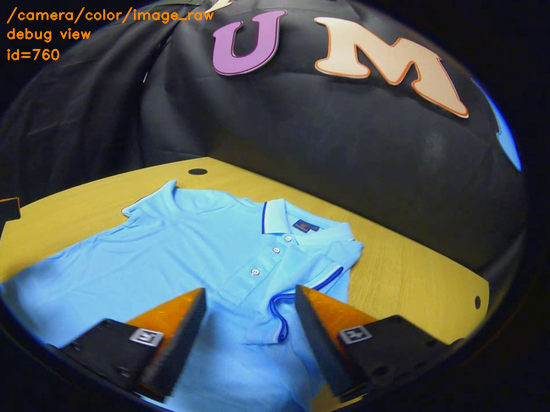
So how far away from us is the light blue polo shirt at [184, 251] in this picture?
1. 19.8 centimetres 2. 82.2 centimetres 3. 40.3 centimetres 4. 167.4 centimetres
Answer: 1
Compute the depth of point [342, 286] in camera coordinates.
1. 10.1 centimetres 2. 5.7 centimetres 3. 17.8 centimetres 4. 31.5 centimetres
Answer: 3
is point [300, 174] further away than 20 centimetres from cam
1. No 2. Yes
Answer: 2
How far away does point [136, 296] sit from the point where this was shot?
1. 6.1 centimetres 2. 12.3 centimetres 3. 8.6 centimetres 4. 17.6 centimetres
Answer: 2
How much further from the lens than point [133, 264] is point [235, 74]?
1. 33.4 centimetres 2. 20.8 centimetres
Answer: 2
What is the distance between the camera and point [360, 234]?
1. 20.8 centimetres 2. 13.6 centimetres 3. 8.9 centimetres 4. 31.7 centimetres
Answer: 4
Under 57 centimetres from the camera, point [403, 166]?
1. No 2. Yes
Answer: 2
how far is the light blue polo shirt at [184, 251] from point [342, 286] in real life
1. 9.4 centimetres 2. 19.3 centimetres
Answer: 2
